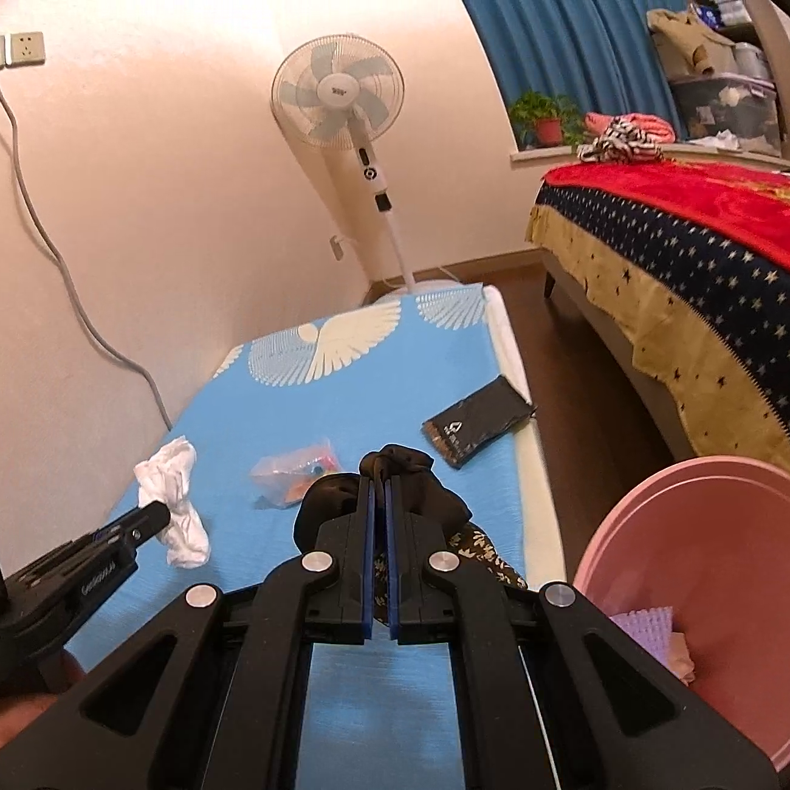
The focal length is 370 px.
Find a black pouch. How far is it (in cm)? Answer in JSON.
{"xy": [485, 415], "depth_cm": 29.6}
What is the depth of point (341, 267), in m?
1.33
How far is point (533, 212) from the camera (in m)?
1.00
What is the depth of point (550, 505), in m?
0.22
